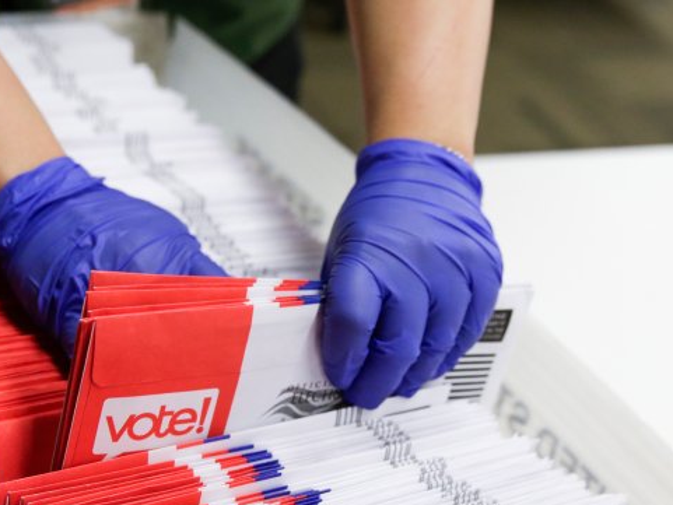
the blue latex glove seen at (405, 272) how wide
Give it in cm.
Approx. 9.2 cm.

